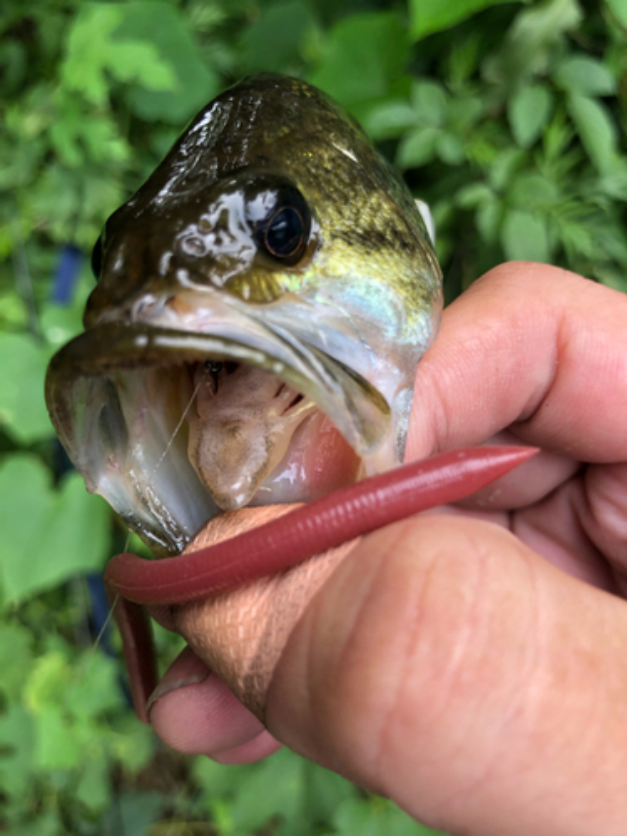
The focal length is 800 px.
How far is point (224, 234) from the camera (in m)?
0.147
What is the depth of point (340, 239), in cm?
16.7
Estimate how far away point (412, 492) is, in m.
0.139
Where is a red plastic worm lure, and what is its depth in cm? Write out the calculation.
Position in the image: (290, 544)
Endpoints: (119, 621), (527, 447)
Apparent size = √((527 - 119)² + (621 - 447)²) = 444 px
True size ≈ 7.9 cm
Depth = focal length × true size / apparent size = 800 × 7.9 / 444 = 14.2 cm
